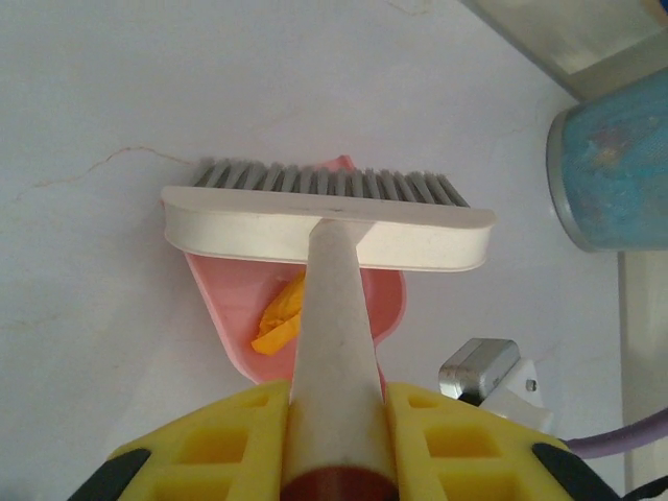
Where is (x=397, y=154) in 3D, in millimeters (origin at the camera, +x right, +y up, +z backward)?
(58, 88, -379)

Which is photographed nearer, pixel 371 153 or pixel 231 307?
pixel 231 307

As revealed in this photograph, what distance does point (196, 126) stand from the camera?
27.3 cm

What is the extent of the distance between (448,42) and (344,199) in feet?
1.145

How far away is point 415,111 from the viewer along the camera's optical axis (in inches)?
15.79

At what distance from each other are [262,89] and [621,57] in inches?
21.65

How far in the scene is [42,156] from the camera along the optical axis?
22.1 cm

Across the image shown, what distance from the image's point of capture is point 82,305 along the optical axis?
0.225m

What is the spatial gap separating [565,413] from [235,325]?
454 millimetres

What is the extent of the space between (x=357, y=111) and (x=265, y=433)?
326 mm

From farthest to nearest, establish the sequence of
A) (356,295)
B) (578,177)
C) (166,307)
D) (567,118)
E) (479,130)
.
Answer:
1. (567,118)
2. (578,177)
3. (479,130)
4. (166,307)
5. (356,295)

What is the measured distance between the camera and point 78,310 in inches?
8.78

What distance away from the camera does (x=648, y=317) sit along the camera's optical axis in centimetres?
64.5

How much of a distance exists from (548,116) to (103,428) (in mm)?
606

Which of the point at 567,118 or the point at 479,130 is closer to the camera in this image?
the point at 479,130

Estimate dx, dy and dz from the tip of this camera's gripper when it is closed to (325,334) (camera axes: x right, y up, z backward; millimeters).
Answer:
(-4, 14, -9)

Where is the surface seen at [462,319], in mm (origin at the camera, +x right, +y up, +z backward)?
(128, -70, -409)

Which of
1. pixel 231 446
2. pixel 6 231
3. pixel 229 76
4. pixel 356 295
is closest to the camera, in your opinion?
pixel 231 446

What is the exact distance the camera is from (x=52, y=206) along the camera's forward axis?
0.221m

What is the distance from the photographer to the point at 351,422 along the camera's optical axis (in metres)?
0.078

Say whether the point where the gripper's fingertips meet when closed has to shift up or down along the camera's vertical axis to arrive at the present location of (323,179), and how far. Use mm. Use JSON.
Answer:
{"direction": "up", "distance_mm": 73}

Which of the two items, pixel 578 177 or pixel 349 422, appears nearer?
pixel 349 422

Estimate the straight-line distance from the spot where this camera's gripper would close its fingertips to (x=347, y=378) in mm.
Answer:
9

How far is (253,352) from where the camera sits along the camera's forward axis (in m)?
0.251

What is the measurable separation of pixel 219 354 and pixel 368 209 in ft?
0.492

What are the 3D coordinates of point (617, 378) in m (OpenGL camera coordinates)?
(0.416, -0.189, -0.597)

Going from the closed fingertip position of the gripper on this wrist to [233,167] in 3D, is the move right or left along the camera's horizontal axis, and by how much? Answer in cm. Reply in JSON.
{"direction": "left", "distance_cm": 5.8}
